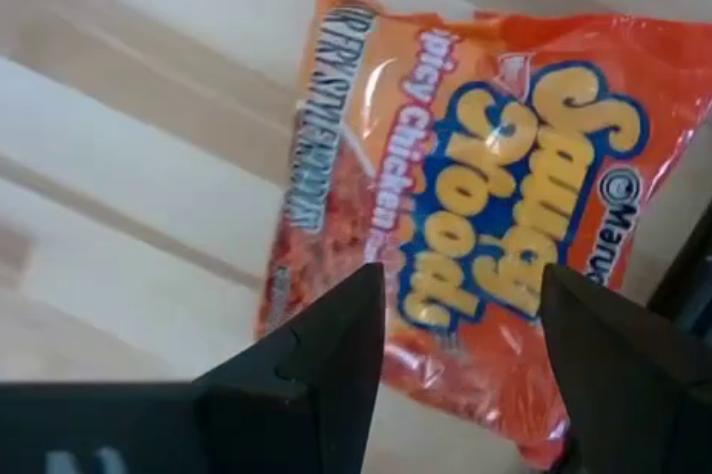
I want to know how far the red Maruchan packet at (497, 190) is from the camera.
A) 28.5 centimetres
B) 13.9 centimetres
B) 13.9 centimetres
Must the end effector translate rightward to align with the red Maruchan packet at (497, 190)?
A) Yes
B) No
A) Yes
